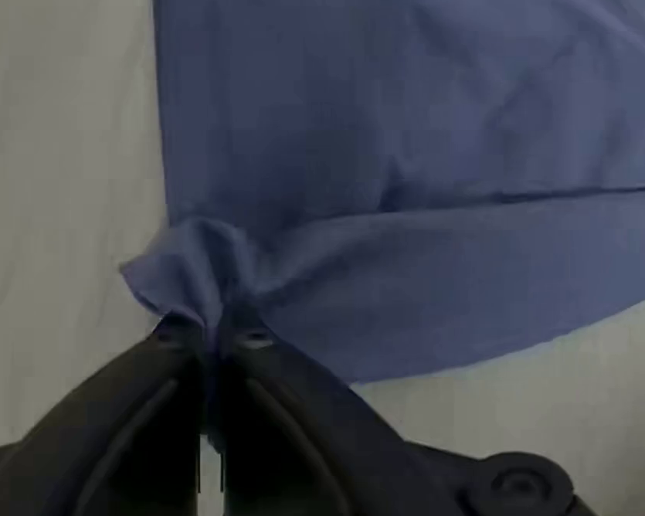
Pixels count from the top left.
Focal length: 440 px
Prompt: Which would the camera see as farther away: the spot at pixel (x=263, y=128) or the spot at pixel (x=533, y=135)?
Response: The spot at pixel (x=533, y=135)

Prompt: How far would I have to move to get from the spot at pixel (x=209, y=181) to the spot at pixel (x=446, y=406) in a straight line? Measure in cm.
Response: 11.9 centimeters

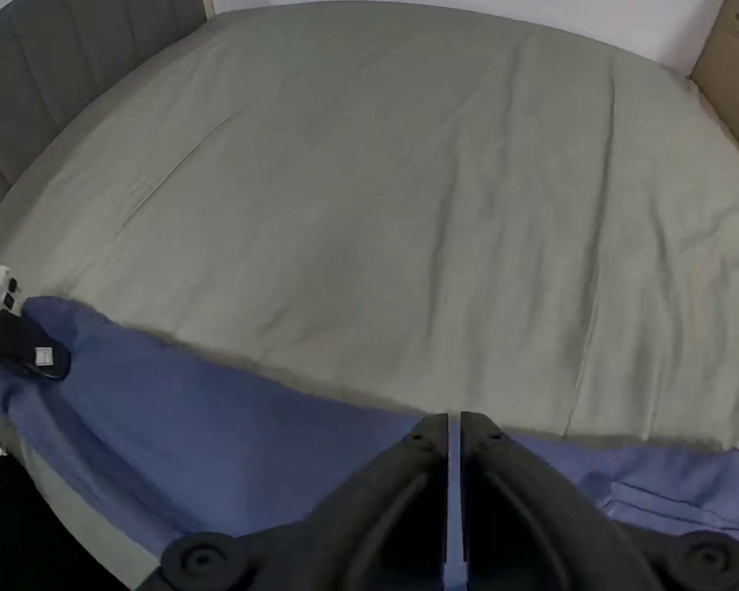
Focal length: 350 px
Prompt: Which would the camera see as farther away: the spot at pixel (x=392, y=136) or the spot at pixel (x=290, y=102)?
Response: The spot at pixel (x=290, y=102)

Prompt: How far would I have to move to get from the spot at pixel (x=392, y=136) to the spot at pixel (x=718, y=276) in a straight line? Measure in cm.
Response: 41.3 centimeters

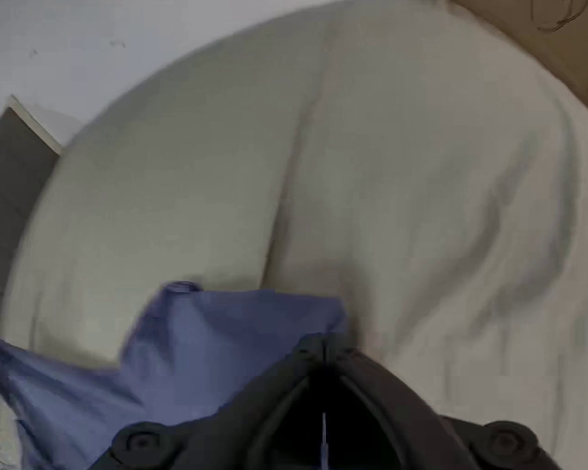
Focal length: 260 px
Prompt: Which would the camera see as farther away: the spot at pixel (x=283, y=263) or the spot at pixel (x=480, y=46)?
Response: The spot at pixel (x=480, y=46)

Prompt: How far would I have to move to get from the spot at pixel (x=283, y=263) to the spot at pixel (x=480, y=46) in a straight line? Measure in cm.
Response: 40.6 centimeters

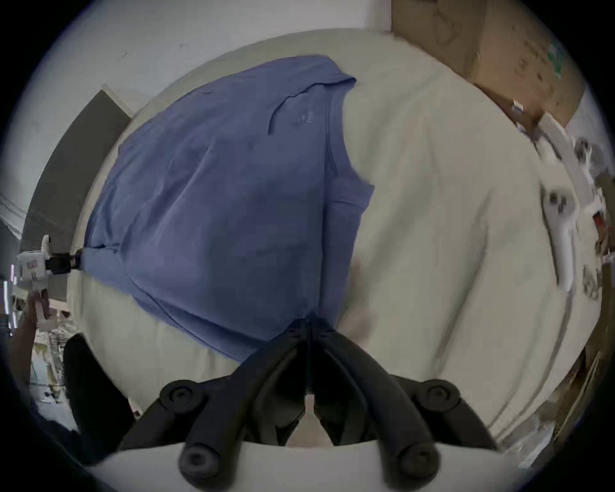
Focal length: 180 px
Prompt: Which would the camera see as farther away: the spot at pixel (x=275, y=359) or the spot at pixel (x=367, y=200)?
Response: The spot at pixel (x=367, y=200)

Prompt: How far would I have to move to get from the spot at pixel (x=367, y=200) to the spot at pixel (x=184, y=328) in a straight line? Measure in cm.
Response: 17.3 centimeters

